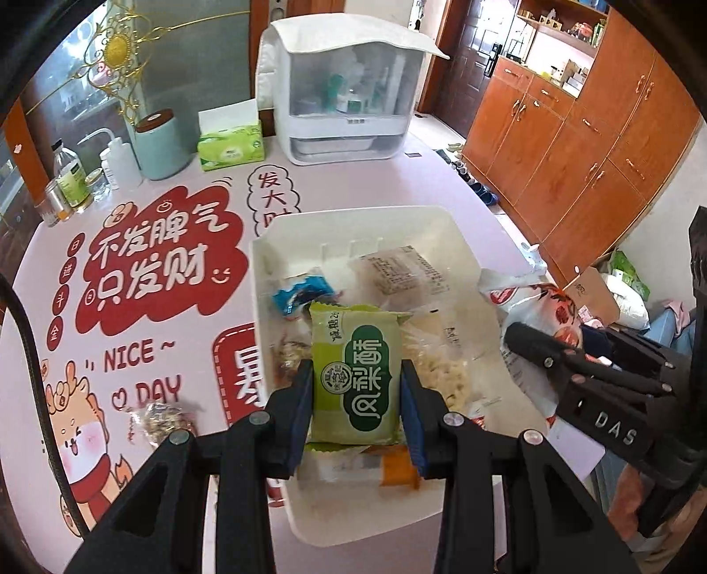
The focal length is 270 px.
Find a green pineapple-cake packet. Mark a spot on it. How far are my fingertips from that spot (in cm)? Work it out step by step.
Where the fingertips would meet: at (351, 370), depth ≈ 13.1 cm
Green pineapple-cake packet: at (355, 375), depth ≈ 10.7 cm
Forward = object depth - fingertip depth = 10.7 - 13.1 = -2.4 cm
Right of the fingertips ≈ 0.2 cm
Down from the fingertips ≈ -0.4 cm
Straight-line distance = √(forward² + right² + down²) = √((-2.4)² + 0.2² + (-0.4)²) = 2.4 cm
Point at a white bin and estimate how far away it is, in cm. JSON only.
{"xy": [283, 247], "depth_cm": 31.6}
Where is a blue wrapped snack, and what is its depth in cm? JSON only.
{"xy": [301, 296], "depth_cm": 30.0}
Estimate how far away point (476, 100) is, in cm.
192.2
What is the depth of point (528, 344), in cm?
12.0
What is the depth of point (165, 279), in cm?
31.8
